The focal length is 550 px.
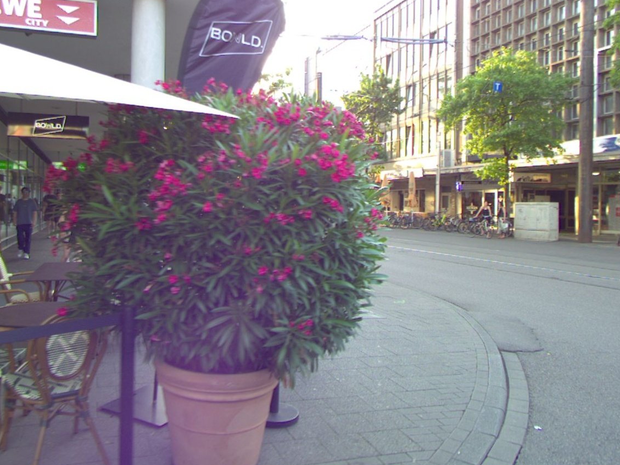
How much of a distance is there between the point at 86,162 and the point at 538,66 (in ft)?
90.4

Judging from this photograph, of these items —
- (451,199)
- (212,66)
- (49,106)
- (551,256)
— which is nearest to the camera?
(212,66)

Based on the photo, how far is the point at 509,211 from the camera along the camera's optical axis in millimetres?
26643

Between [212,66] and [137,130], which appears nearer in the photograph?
[137,130]

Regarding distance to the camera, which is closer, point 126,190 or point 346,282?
point 126,190

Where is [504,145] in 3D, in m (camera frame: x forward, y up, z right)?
(27.71, 4.14, 9.43)

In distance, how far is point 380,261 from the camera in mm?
15229

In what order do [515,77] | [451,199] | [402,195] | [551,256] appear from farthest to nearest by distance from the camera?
1. [402,195]
2. [451,199]
3. [515,77]
4. [551,256]

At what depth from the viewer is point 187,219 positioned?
7.76 ft

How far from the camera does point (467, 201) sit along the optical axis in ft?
123

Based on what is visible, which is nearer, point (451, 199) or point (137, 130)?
point (137, 130)

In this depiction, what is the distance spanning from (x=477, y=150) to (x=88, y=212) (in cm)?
2935

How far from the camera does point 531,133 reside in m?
25.4

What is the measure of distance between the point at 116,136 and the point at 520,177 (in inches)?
1188

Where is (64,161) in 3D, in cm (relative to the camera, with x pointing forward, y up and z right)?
(263, 34, -125)

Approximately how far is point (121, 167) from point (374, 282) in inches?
336

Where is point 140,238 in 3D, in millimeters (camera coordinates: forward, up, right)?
(2381, -27, -760)

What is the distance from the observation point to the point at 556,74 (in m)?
26.1

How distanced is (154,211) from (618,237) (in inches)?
1050

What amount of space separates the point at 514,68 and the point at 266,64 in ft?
79.6

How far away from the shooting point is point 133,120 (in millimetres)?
2568

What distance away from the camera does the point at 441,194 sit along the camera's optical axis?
34606 millimetres

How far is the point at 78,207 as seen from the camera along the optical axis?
8.16 ft
